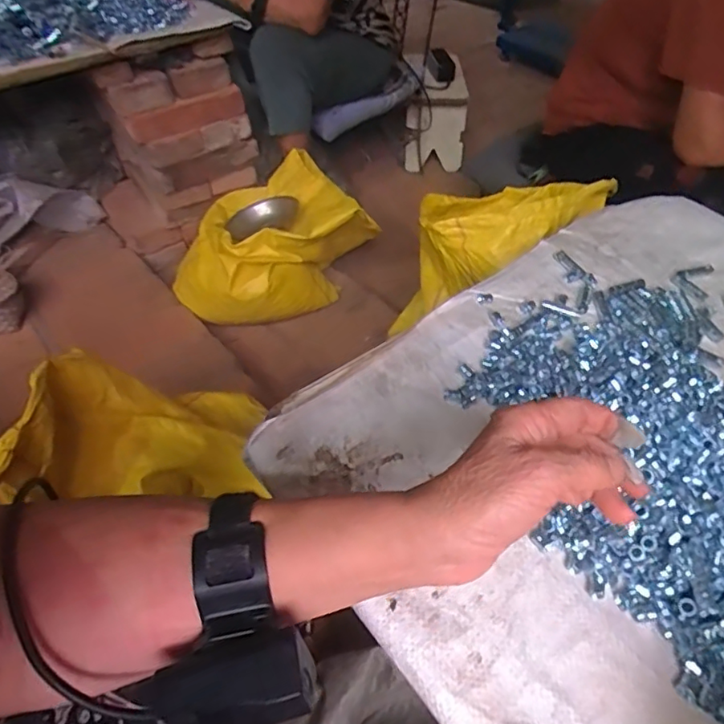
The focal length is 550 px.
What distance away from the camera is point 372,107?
151.4 centimetres

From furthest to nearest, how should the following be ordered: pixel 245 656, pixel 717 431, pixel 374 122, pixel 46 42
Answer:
pixel 374 122
pixel 46 42
pixel 717 431
pixel 245 656

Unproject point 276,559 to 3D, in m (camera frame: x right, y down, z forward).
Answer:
(-0.043, 0.098, 0.273)

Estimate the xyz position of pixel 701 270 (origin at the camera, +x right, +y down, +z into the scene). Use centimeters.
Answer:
(37.7, -10.1, 61.0)

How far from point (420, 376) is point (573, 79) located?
0.87m

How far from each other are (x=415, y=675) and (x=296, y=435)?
7.55 inches

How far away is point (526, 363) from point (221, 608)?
33.9 cm

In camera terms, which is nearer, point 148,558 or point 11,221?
point 148,558

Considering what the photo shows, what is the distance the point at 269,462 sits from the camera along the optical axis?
1.411 ft

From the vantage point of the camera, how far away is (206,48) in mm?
1125

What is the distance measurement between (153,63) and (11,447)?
88.6 cm

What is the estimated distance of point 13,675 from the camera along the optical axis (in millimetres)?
258

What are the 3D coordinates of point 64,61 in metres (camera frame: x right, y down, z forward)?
(-0.530, -0.536, 0.978)

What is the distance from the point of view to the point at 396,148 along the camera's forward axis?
1778mm

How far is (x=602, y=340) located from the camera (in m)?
0.52

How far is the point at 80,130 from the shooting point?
1.30 m

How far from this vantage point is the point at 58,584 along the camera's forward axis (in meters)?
0.26

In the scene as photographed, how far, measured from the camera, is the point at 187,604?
266 millimetres

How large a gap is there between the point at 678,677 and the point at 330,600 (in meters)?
0.23

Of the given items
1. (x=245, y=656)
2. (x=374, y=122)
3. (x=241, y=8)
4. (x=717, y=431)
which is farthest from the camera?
(x=374, y=122)

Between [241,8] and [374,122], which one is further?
[374,122]

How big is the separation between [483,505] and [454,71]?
1773mm

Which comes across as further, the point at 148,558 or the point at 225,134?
the point at 225,134
